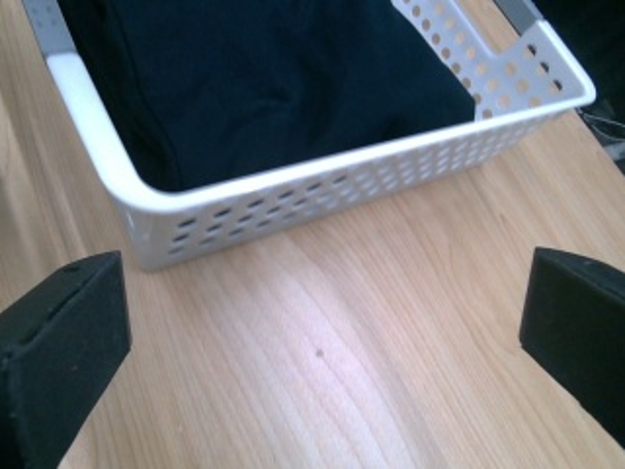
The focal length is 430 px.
Operator: Any idea how far the cloth @ (262, 79) is from the basket @ (331, 170)? In centimeters, please.
Robot: Looks like 8.5cm.
Operator: What's the range from the camera to the basket @ (331, 170)? In centimeters, please.
Robot: 16.1cm, roughly.
Operator: Can you tell how far the spot at (329, 126) is from the camera? In centimeters, please.
Robot: Its depth is about 21.9cm.
Operator: Which of the cloth @ (262, 79) and the spot at (28, 229) is the camera farther from?
Robot: The cloth @ (262, 79) is farther.
Operator: Report the point-to-point distance between the spot at (233, 376) and the spot at (329, 126). In centimeters, please.
Robot: The distance is about 13.2cm.
